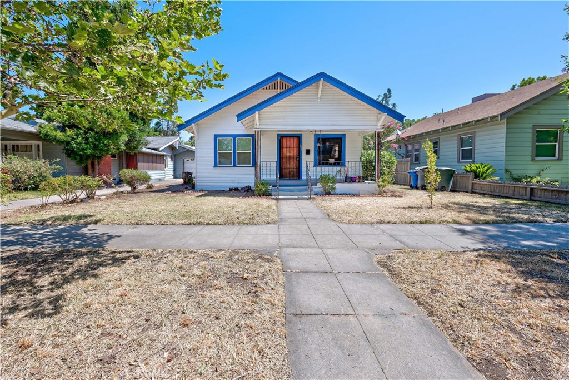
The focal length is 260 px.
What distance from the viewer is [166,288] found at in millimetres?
3123

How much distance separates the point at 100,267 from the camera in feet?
12.3

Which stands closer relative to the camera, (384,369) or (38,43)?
(384,369)

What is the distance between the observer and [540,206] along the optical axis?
855cm

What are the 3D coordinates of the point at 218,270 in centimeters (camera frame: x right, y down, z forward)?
(-95, 115, 367)

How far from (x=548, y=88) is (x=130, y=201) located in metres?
20.1

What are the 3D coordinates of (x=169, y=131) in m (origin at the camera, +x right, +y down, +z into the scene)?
(-25.61, -13.08, 57.00)

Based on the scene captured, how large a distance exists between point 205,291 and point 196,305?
0.32 meters

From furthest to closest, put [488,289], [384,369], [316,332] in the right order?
[488,289] → [316,332] → [384,369]

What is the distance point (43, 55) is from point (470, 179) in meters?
15.6

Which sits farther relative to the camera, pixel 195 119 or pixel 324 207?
pixel 195 119

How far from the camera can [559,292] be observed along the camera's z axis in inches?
120

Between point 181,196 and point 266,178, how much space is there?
4.26 meters

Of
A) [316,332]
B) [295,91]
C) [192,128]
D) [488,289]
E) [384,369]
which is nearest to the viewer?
[384,369]

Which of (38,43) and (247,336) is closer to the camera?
(247,336)

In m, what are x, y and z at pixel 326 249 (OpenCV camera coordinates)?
(0.76, 1.08, 4.64)

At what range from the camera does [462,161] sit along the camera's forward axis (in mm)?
15766

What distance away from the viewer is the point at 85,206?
9.14 m

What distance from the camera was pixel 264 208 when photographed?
27.8 feet

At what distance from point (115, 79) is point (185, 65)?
2.75ft

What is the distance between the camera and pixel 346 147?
13.8 meters

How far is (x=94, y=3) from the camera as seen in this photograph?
4219 millimetres

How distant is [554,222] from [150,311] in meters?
9.16
